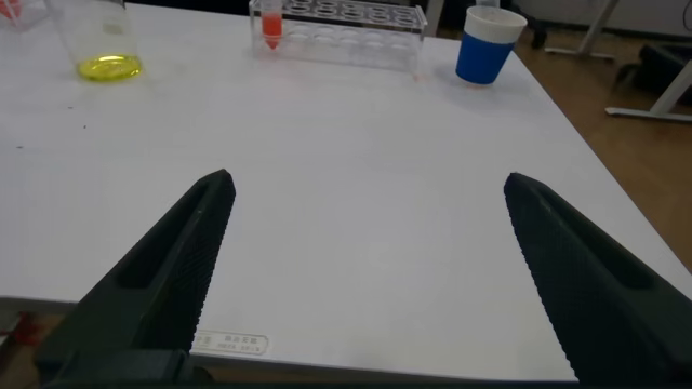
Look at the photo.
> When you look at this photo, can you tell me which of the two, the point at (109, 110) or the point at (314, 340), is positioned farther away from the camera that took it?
The point at (109, 110) is more distant.
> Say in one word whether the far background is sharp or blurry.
Blurry
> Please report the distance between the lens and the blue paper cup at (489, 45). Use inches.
The blue paper cup at (489, 45) sits about 17.8 inches away.
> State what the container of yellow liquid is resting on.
The container of yellow liquid is resting on the white table.
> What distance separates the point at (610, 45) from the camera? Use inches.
Around 114.0 inches.
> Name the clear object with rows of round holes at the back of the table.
A clear test tube rack
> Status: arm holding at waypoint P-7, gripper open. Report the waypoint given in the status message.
The arm is holding at waypoint P-7.
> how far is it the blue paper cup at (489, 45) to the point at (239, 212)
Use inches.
I get 15.0 inches.
